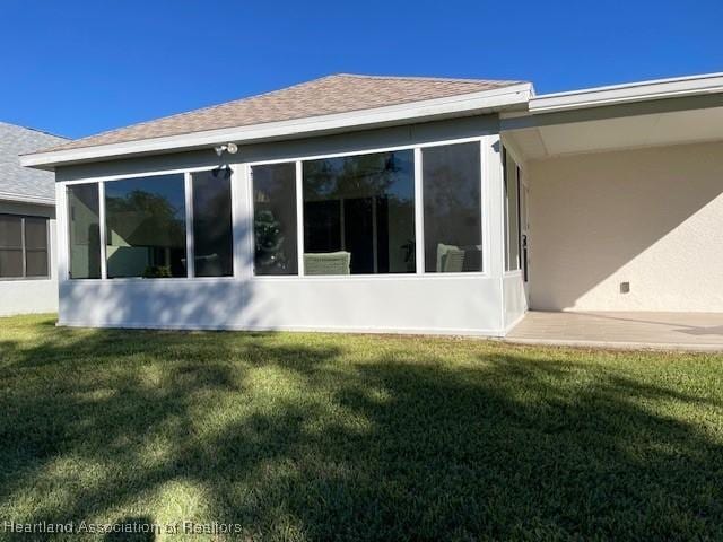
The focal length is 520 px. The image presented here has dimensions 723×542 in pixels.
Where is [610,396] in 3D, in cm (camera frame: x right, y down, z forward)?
(185, 93, 386)

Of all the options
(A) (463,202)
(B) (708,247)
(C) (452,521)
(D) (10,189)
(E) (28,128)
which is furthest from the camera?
(E) (28,128)

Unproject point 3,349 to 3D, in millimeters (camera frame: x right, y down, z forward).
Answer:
(-4533, 995, 6605)

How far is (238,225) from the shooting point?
305 inches

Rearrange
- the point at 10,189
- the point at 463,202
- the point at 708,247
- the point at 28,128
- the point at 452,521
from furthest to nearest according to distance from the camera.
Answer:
the point at 28,128 > the point at 10,189 > the point at 708,247 > the point at 463,202 > the point at 452,521

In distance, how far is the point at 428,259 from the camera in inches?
263

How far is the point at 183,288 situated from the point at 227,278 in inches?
32.6

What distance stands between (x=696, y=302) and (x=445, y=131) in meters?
5.26

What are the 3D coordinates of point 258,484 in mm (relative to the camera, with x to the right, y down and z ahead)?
(-511, 1059, 2576)

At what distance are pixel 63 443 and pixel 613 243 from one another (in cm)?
840

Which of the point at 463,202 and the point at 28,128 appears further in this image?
the point at 28,128

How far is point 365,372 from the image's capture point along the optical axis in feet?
15.7

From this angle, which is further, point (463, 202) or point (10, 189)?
point (10, 189)

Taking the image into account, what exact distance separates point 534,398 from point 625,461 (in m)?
1.15

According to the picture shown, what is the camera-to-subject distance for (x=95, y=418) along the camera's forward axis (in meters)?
3.67

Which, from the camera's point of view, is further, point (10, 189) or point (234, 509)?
point (10, 189)

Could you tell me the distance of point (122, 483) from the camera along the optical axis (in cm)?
264

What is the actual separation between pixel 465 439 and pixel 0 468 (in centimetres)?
261

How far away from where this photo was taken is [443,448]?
117 inches

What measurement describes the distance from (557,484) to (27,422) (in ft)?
11.2

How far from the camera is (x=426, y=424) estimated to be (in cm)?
338

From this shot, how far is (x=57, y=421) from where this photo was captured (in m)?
3.61

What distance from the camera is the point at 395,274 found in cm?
685
